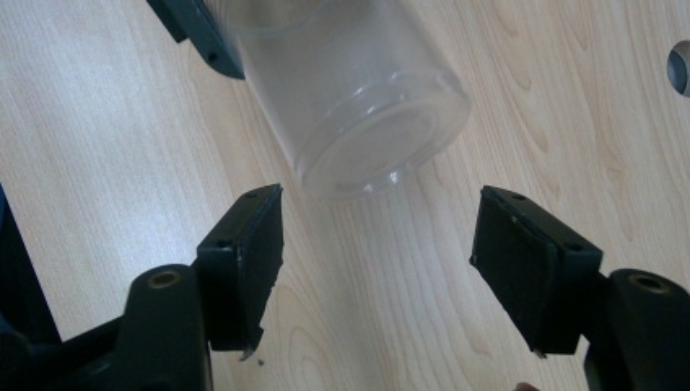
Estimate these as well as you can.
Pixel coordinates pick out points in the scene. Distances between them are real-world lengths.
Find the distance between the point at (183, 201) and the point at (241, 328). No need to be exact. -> About 7 inches.
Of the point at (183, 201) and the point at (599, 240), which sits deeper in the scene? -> That's the point at (599, 240).
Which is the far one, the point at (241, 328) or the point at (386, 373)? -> The point at (386, 373), it's more distant.
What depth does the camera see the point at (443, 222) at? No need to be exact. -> Looks like 10 inches.
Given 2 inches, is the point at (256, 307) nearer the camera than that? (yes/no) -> No
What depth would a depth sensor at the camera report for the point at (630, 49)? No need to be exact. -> Its depth is about 12 inches.
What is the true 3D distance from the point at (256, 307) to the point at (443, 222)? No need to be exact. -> Estimated: 8 inches.
